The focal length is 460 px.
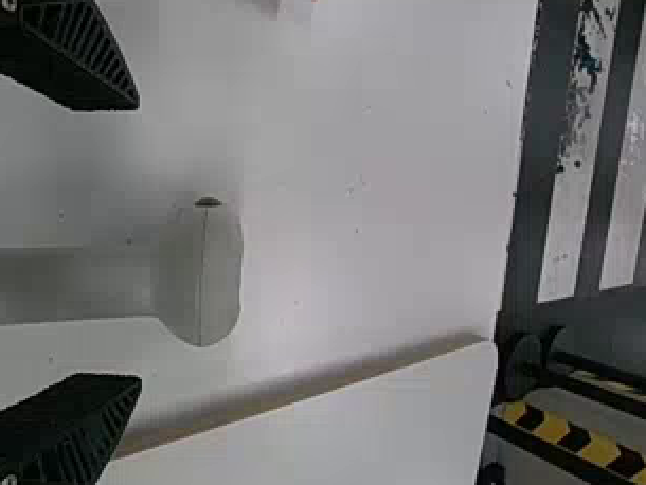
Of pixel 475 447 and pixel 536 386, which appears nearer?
pixel 475 447

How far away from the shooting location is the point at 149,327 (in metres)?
0.253

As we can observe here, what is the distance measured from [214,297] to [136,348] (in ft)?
0.279

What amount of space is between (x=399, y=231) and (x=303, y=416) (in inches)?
6.24

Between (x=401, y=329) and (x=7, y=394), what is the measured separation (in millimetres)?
281

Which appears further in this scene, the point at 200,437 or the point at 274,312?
the point at 274,312

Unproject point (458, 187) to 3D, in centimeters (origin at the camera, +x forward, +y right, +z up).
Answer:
(41.4, 12.1, 4.9)

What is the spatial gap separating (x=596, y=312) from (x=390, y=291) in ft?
9.225

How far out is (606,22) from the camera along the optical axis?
221.9 centimetres

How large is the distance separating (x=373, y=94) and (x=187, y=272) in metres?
0.209

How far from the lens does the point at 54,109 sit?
208mm

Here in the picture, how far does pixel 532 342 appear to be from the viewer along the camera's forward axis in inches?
84.43

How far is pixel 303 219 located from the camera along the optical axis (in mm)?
310

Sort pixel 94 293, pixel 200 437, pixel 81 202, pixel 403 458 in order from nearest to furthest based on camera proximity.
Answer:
pixel 94 293 < pixel 81 202 < pixel 200 437 < pixel 403 458

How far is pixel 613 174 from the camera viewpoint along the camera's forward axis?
2540 mm

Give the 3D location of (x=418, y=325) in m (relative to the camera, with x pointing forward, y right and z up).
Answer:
(0.407, 0.083, -0.073)

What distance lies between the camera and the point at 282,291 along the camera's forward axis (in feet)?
1.010

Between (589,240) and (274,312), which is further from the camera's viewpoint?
(589,240)

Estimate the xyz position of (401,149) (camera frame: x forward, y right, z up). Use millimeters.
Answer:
(360, 61, 73)

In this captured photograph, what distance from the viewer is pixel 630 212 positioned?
110.02 inches

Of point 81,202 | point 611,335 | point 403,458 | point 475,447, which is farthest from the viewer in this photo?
point 611,335

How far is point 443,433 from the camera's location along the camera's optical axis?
0.430m

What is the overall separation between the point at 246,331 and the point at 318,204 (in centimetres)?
9.8
